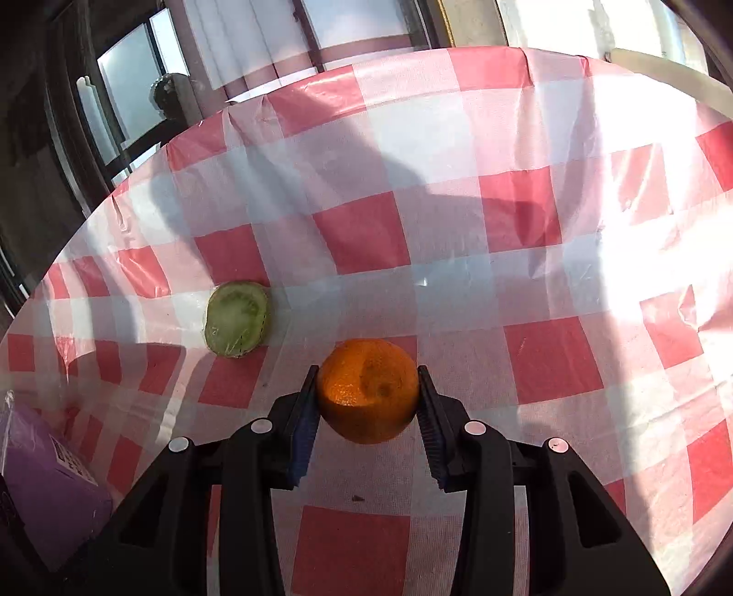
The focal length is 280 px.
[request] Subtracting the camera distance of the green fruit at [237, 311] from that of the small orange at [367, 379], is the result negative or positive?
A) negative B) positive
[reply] A
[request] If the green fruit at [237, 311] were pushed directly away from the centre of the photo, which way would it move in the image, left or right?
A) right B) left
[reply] B
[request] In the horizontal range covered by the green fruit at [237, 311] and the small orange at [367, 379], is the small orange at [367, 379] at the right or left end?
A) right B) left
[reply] A
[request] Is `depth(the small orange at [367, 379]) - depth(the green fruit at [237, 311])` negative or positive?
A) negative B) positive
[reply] A
